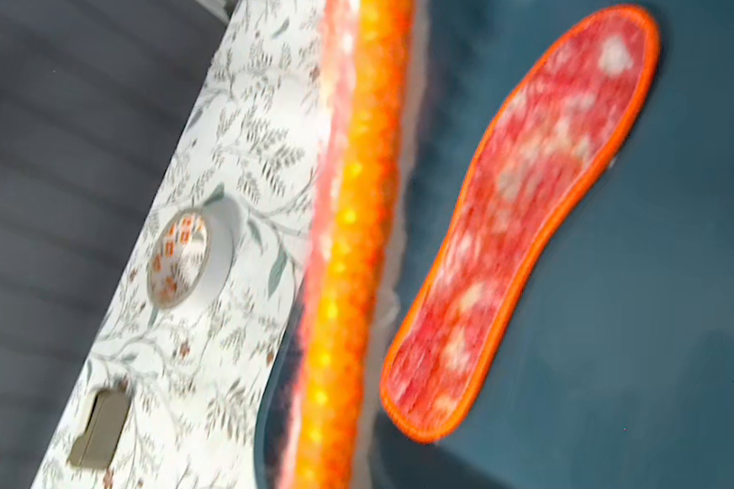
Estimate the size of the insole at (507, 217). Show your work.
True size ≈ 23.9 cm
Edges: (392, 419), (630, 5)
Size in pixels = √((630 - 392)² + (419 - 5)²) = 478 px
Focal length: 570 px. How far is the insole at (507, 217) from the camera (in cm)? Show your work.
Distance from the camera = focal length × true size / size in pixels = 570 × 23.9 / 478 = 28.5 cm
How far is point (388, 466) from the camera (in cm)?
30.7
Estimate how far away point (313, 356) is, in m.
0.068
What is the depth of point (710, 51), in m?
0.267
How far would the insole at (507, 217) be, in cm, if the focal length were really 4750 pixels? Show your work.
Distance from the camera = focal length × true size / size in pixels = 4750 × 23.9 / 478 = 237.5 cm
